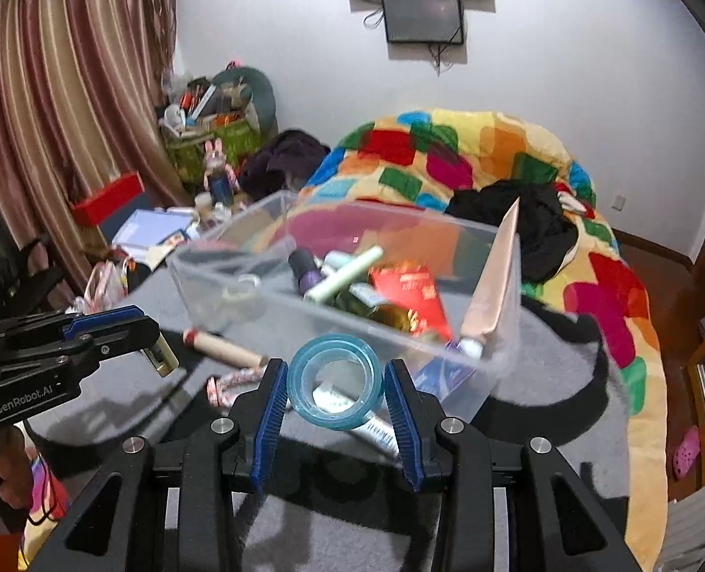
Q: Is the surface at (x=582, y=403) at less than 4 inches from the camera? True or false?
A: False.
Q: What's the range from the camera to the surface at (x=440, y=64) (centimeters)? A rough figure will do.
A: 123 centimeters.
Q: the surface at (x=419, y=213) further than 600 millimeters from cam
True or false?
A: False.
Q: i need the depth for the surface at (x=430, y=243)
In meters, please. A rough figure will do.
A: 0.28 meters.
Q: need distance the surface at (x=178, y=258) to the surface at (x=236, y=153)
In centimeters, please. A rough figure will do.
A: 160 centimeters.
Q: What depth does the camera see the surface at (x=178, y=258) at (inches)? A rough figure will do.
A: 9 inches.
